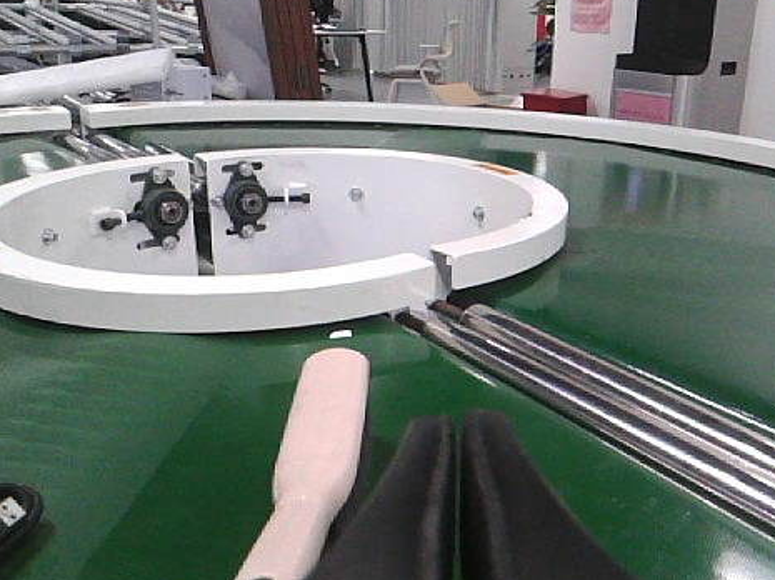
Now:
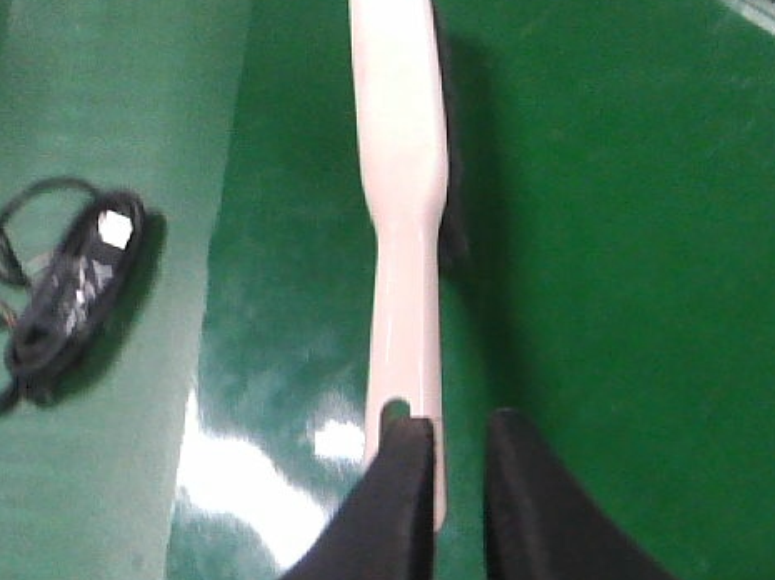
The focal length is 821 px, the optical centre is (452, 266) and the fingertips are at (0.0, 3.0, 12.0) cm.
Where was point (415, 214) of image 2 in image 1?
[319, 491]
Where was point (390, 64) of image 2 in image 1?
[325, 401]
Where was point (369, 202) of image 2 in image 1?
[276, 484]
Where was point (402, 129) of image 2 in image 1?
[324, 441]
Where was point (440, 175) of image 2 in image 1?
[349, 472]
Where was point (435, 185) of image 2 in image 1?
[343, 477]
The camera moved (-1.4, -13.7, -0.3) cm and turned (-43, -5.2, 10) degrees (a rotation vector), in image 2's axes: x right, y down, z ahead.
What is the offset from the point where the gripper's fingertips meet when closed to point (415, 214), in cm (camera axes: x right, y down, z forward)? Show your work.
In image 1: (319, 491)
Lens distortion: small
Without the rotation = (319, 491) rotated by (43, 5.2, -10) degrees = (375, -145)
Disparity in y = -145 - 214 = -359 px
Pixels from centre = -145 - 266 = -411 px
Depth = (focal length × move down - pixels from centre × move ahead) / disparity = (821 × (-13.7) - (-411) × (-0.3)) / (-359) = (-11247.7 - 123.3) / (-359) = -11371 / (-359) = 31.7 cm
Right of the camera = (x - centre x) × depth / focal length = (415 - 452) × 31.7 / 821 = -1.4 cm
Down from the camera = (y - centre y) × depth / focal length = (214 - 266) × 31.7 / 821 = -2.0 cm
Offset = (right, down, depth) - fingertips = (-1.4, -2.0, 31.7) - (0.0, 3.0, 12.0) = (-1.4, -5.0, 19.7) cm
Between the fingers? no
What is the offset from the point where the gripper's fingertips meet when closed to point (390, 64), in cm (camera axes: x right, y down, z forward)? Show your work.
In image 1: (325, 401)
Lens distortion: small
Without the rotation = (325, 401) rotated by (43, 5.2, -10) degrees = (356, -256)
Disparity in y = -256 - 64 = -320 px
Pixels from centre = -256 - 266 = -522 px
Depth = (focal length × move down - pixels from centre × move ahead) / disparity = (821 × (-13.7) - (-522) × (-0.3)) / (-320) = (-11247.7 - 156.6) / (-320) = -11404.3 / (-320) = 35.6 cm
Right of the camera = (x - centre x) × depth / focal length = (390 - 452) × 35.6 / 821 = -2.7 cm
Down from the camera = (y - centre y) × depth / focal length = (64 - 266) × 35.6 / 821 = -8.8 cm
Offset = (right, down, depth) - fingertips = (-2.7, -8.8, 35.6) - (0.0, 3.0, 12.0) = (-2.7, -11.8, 23.6) cm
Between the fingers? no
